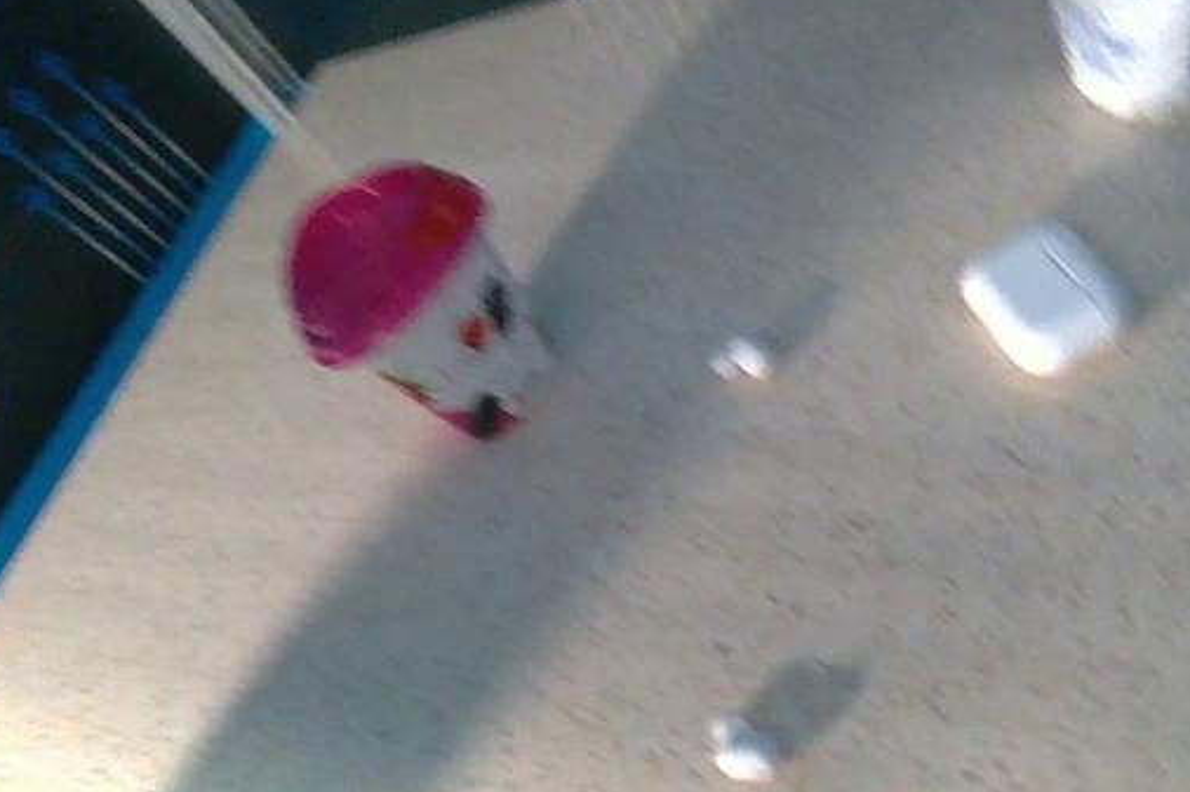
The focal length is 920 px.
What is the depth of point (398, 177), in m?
0.39
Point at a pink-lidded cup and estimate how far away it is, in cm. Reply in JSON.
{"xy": [400, 290], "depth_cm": 36.5}
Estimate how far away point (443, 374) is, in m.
0.41
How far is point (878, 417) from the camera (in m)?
0.36
